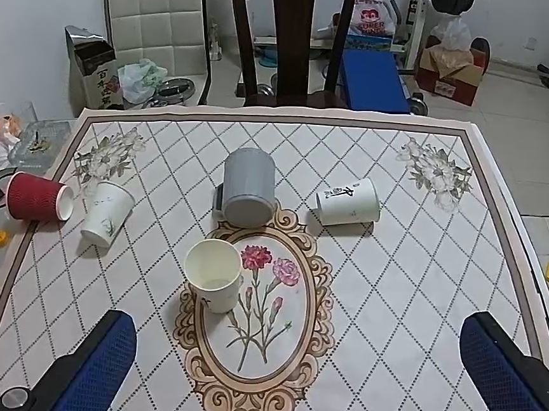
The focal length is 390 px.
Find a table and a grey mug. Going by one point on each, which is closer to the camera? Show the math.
Table: at (364, 406), depth: about 43.2 cm
Grey mug: at (248, 188), depth: about 56.0 cm
Depths: 43.2 < 56.0
Answer: table
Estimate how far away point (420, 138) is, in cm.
77.8
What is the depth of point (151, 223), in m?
0.60
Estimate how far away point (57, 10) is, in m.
0.94
